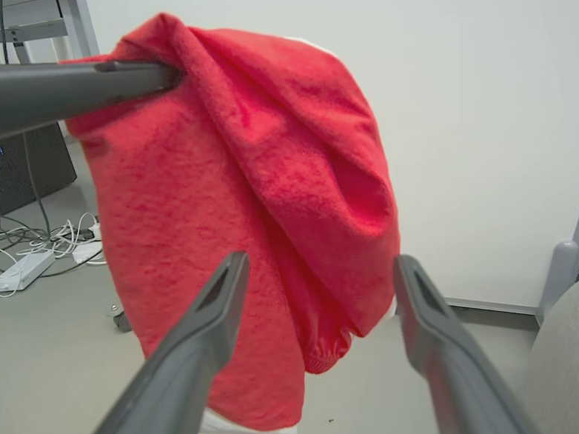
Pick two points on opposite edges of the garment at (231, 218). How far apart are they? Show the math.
Real span ~ 11.6 cm
Opposite edges: (105, 255), (387, 174)
Apparent span = sqrt((387 - 105)**2 + (255 - 174)**2) = 293 px
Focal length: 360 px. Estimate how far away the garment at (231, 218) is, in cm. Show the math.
Depth = focal length * real span / apparent span = 360 * 11.6 / 293 = 14.3 cm
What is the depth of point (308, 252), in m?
0.15
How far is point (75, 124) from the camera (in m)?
0.13
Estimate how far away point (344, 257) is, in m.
0.15
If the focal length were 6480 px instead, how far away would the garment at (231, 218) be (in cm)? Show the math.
Depth = focal length * real span / apparent span = 6480 * 11.6 / 293 = 256.5 cm
